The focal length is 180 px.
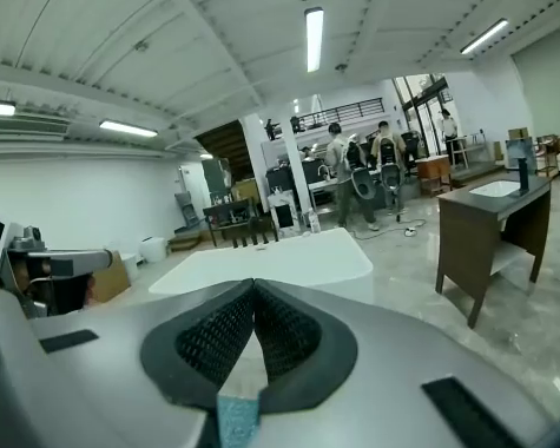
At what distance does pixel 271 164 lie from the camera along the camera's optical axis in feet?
15.935

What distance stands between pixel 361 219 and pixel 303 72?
2870 millimetres

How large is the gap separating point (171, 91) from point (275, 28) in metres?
1.757

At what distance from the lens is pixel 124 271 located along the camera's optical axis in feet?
7.380

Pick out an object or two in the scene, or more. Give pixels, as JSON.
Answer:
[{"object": "dark desk", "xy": [499, 232]}, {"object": "mat", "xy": [234, 427]}]

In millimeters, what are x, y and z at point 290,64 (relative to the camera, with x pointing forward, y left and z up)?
(2157, -245, 2511)

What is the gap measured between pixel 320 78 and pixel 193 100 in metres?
2.491

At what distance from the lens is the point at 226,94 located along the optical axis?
229.5 centimetres

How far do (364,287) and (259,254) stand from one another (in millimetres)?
810

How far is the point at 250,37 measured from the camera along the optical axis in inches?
54.62

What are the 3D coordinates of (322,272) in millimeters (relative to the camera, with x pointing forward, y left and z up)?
(958, -228, -264)

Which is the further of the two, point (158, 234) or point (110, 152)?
point (158, 234)

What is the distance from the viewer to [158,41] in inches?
38.52

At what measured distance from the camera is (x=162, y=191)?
4.080 m

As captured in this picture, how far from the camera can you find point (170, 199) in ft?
14.310

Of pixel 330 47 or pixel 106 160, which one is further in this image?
pixel 106 160

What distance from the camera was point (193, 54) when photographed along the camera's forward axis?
4.513ft
